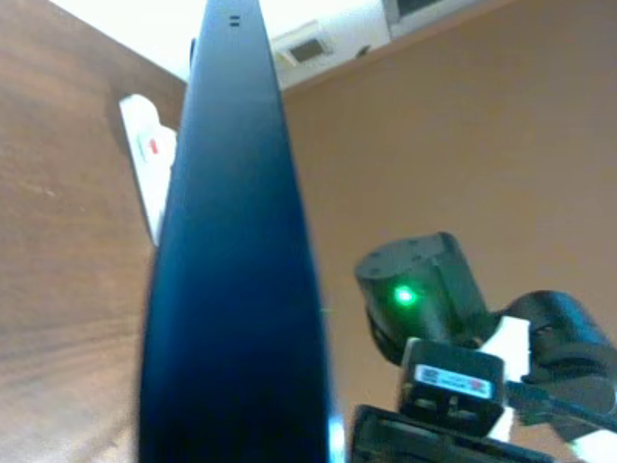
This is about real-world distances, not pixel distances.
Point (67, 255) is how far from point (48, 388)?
128 millimetres
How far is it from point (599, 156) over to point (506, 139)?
147 millimetres
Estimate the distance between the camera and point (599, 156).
926 millimetres
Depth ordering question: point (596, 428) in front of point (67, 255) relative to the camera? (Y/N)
Y
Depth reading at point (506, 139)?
966 millimetres
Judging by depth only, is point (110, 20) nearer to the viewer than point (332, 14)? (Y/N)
Y
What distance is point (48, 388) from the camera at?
395 millimetres
